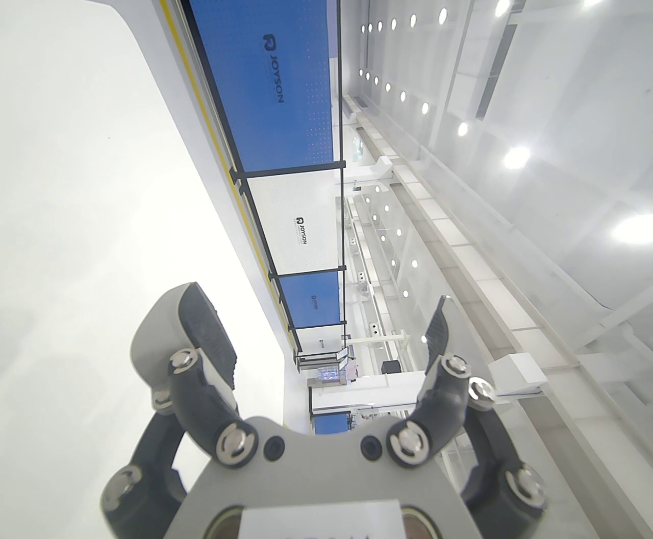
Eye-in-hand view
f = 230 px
The picture puts the point at (x=562, y=415) at a depth of 242 cm.
The picture puts the point at (x=369, y=240) at a depth of 619 cm.
The picture puts the point at (x=576, y=139) at a depth of 249 cm.
The picture puts the point at (x=531, y=292) at a depth of 312 cm.
The picture puts the point at (x=311, y=309) at a depth of 270 cm.
